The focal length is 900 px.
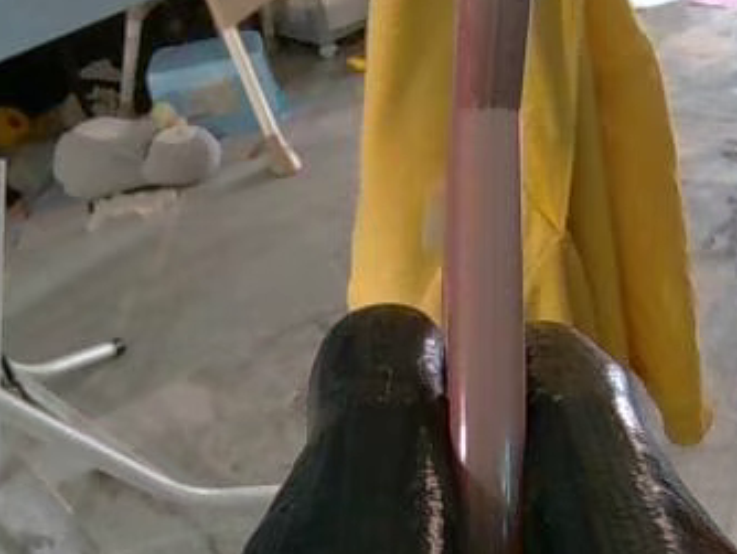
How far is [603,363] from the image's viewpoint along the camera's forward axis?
84 mm

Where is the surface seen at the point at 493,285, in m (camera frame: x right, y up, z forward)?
(0.011, -0.001, 0.079)

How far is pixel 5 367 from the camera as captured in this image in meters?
1.22

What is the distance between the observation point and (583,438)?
0.232ft

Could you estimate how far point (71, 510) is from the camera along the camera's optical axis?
1.24 meters

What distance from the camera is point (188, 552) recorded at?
3.749 ft

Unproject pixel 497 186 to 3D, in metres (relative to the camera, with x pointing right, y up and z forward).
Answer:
(0.012, 0.009, 0.084)

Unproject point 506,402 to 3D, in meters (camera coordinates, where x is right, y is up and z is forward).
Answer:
(0.011, -0.010, 0.073)

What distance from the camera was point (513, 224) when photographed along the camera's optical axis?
0.08m

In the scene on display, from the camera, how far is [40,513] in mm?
1249

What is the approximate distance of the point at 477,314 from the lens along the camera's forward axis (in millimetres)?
78

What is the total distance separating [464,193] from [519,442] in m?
0.03

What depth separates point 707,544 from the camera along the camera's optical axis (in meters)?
0.06
